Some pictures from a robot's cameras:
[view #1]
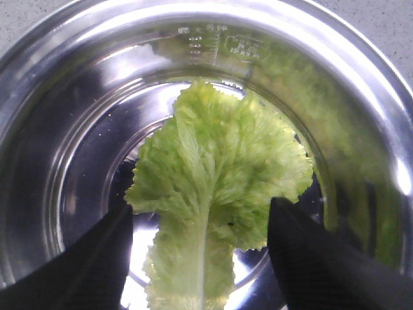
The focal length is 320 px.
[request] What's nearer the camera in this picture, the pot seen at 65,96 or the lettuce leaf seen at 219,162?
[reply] The pot
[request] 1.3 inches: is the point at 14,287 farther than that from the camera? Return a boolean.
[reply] True
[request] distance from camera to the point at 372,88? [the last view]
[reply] 6.7 inches
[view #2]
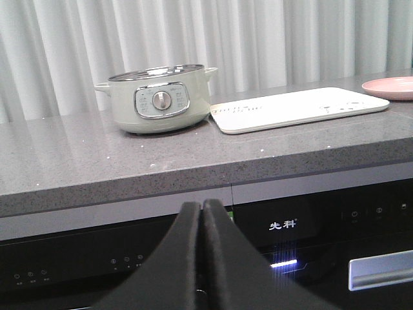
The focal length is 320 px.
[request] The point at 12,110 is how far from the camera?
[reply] 45.2 inches
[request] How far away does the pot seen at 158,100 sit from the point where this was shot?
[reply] 26.4 inches
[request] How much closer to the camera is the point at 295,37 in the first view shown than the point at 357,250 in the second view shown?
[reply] 17.4 inches
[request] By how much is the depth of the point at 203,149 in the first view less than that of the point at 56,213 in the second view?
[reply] 12.6 inches
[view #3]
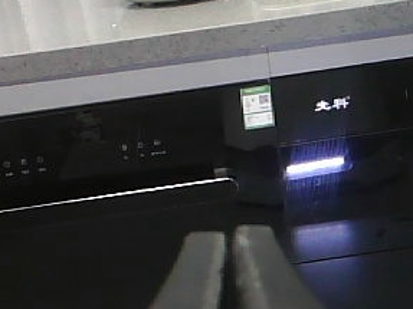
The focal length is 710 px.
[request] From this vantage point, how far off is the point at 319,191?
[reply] 42.5 inches
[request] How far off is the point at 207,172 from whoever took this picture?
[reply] 41.8 inches
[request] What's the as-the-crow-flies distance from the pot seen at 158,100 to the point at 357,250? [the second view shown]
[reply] 19.3 inches
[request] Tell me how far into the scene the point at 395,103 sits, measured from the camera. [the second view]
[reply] 28.8 inches
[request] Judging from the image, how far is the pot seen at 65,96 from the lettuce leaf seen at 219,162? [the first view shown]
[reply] 4.2 inches
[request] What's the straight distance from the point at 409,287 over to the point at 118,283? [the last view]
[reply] 18.1 inches
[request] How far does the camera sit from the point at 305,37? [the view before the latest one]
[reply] 43.5 inches
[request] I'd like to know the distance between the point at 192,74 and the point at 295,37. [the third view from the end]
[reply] 3.1 inches
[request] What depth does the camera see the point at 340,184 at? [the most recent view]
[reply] 42.6 inches
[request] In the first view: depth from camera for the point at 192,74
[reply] 9.0 inches
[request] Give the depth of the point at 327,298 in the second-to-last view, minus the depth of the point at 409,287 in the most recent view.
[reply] -20.1 inches
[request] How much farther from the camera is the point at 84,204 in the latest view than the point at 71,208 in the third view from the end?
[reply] 32.9 inches
